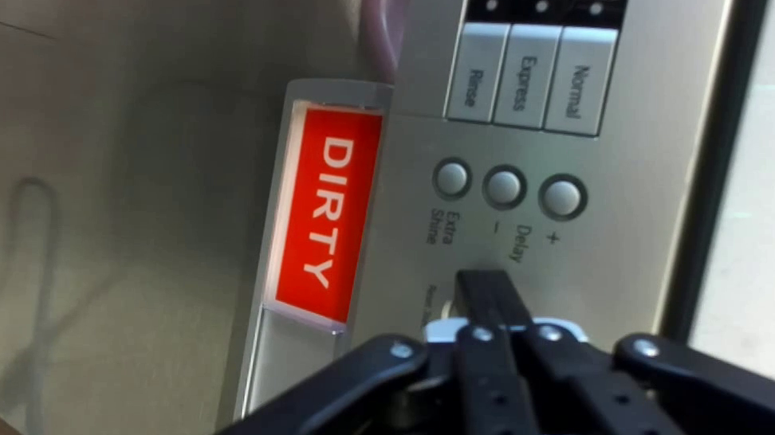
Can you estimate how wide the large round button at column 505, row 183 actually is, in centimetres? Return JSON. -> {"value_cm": 1.2}
